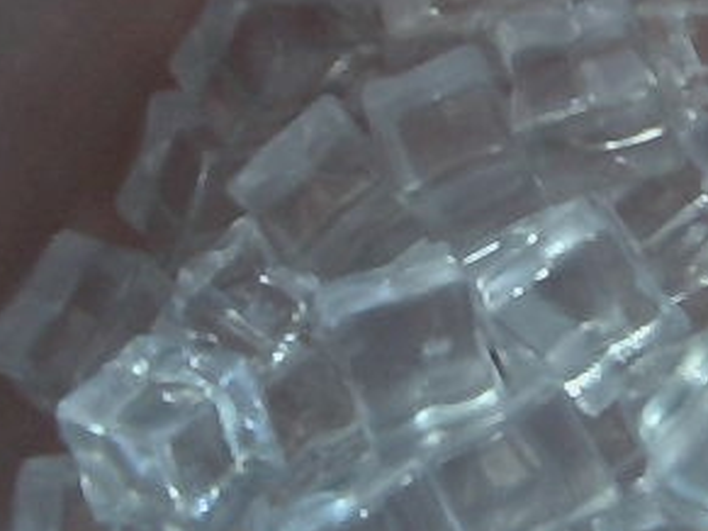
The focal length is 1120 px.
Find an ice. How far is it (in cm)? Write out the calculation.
Position in the image: (91, 295)
Endpoints: (22, 390), (125, 248)
Apparent span = √((125 - 22)² + (390 - 248)²) = 175 px
Physical span ≈ 2.6 cm
Distance from the camera = focal length × physical span / apparent span = 1120 × 2.6 / 175 = 16.6 cm
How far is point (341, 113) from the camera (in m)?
0.174
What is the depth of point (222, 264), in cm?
17.5
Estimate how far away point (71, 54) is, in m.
0.152
